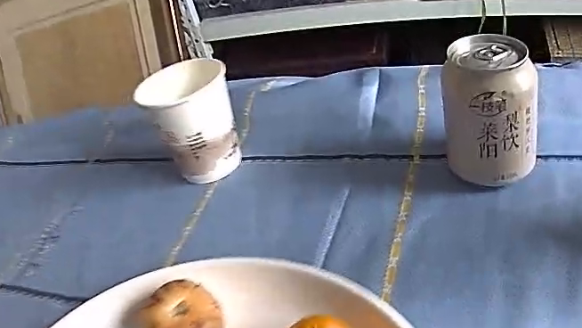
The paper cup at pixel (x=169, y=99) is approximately 5.8 centimetres in width.
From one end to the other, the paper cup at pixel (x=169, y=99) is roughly 10.2 centimetres.
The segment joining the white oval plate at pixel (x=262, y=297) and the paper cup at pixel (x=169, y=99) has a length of 20.3 centimetres.
